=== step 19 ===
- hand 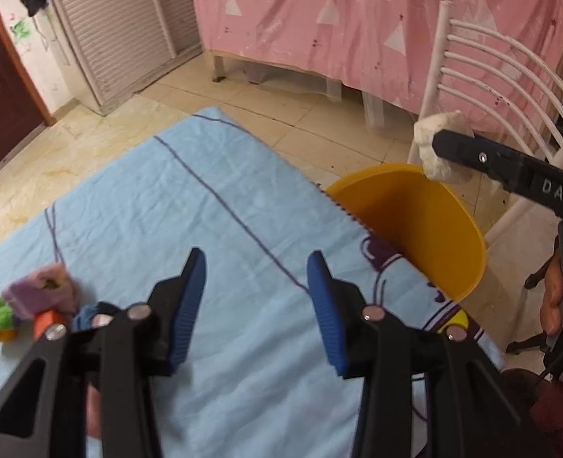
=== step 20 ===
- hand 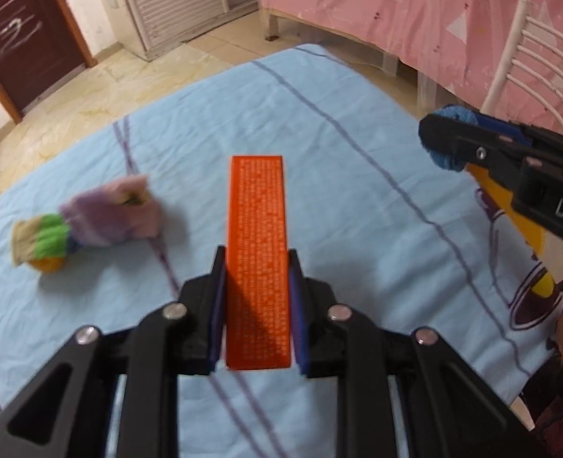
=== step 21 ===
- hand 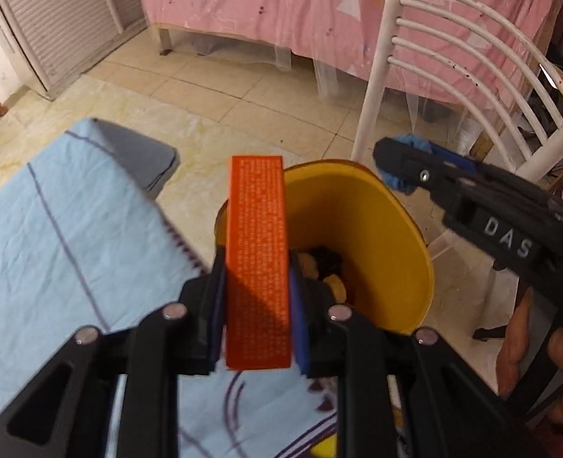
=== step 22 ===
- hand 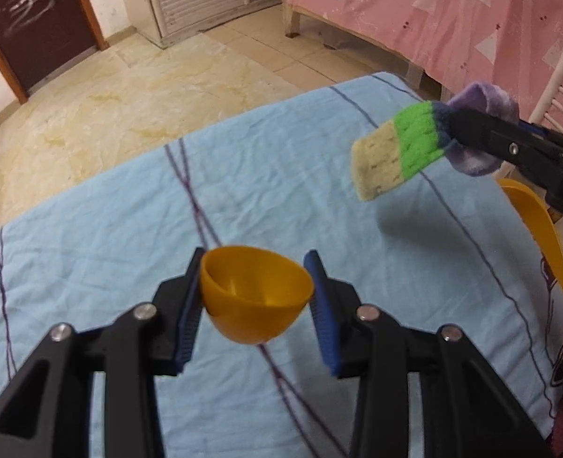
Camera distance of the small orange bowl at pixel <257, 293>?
Its depth is about 4.7 inches.

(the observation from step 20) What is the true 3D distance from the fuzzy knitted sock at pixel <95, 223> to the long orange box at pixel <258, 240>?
~4.6 inches

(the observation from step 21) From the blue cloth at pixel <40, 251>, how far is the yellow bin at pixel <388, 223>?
Around 14.2 inches.

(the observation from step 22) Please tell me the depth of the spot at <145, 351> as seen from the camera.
Looks like 2.6 inches.

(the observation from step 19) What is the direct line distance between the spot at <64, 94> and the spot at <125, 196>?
I get 98.3 inches.

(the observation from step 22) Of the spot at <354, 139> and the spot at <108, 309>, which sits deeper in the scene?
The spot at <354, 139> is further away.

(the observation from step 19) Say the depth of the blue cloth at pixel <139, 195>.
Approximately 10.3 inches.

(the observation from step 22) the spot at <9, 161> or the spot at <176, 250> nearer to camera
Looks like the spot at <176, 250>.

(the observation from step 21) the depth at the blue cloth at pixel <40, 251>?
That's 6.7 inches.

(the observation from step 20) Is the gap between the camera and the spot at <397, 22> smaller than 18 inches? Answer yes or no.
no

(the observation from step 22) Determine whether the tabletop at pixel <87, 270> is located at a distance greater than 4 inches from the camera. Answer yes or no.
yes

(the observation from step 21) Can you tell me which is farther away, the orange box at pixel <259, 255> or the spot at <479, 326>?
The spot at <479, 326> is more distant.

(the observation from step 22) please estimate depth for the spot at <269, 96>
Roughly 52.1 inches.

